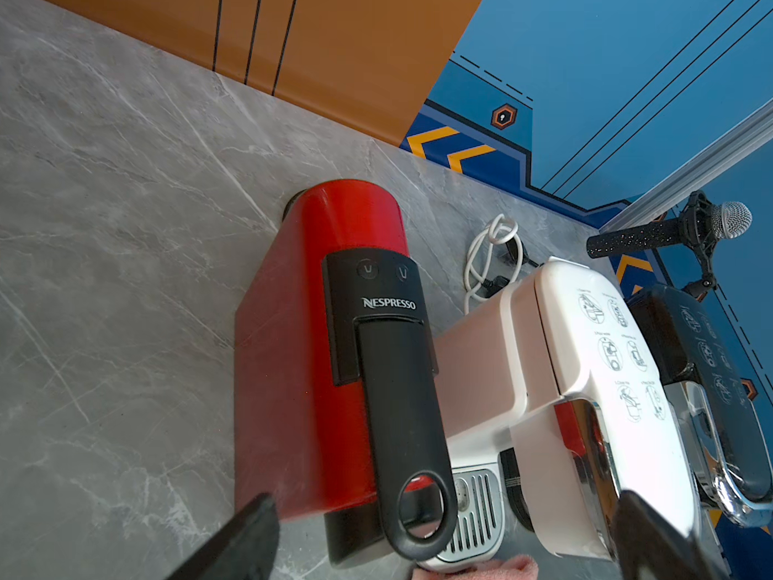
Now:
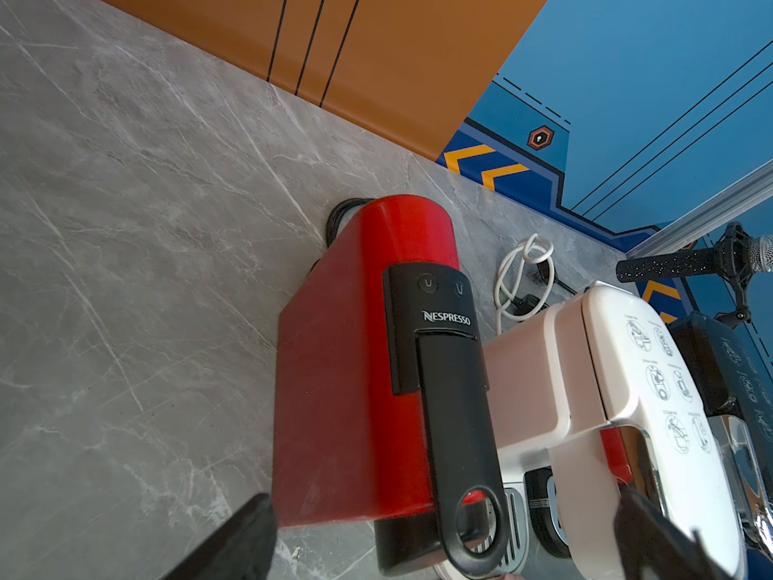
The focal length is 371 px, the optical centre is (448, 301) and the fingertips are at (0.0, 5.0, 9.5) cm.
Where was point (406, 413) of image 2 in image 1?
[348, 403]
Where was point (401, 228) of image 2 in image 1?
[342, 214]
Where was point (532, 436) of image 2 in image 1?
[492, 416]
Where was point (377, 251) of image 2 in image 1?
[317, 239]
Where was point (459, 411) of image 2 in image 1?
[402, 397]
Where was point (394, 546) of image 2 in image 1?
[344, 538]
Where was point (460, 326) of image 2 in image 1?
[403, 310]
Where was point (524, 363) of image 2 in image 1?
[483, 344]
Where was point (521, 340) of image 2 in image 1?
[480, 321]
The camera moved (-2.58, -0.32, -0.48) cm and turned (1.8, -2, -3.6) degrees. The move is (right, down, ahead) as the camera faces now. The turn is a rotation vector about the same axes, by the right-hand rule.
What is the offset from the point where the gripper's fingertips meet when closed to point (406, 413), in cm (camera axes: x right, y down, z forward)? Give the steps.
Same point in image 1: (348, 403)
Lens distortion: small
With the camera's turn undone = (348, 403) rotated by (-1.8, 2, 3.6) degrees = (354, 409)
Shift in x = 354 - 406 = -52 px
Pixels from centre = 354 - 448 = -94 px
Depth = (focal length * move right - pixels from centre * move ahead) / shift = (371 * (-2.58) - (-94) * (-0.48)) / (-52) = (-957.18 - 45.12) / (-52) = -1002.3 / (-52) = 19.3 cm
Right of the camera: about -2.2 cm
Down from the camera: about 5.4 cm
Offset = (right, down, depth) - fingertips = (-2.2, 5.4, 19.3) - (0.0, 5.0, 9.5) = (-2.2, 0.4, 9.8) cm
Between the fingers? no
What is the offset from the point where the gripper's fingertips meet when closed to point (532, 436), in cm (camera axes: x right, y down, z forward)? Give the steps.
Same point in image 1: (492, 416)
Lens distortion: small
With the camera's turn undone = (492, 416) rotated by (-1.8, 2, 3.6) degrees = (498, 432)
Shift in x = 498 - 532 = -34 px
Pixels from centre = 498 - 448 = 50 px
Depth = (focal length * move right - pixels from centre * move ahead) / shift = (371 * (-2.58) - 50 * (-0.48)) / (-34) = (-957.18 - (-24)) / (-34) = -933.18 / (-34) = 27.4 cm
Right of the camera: about 6.2 cm
Down from the camera: about 9.4 cm
Offset = (right, down, depth) - fingertips = (6.2, 9.4, 27.4) - (0.0, 5.0, 9.5) = (6.2, 4.4, 17.9) cm
Between the fingers? no
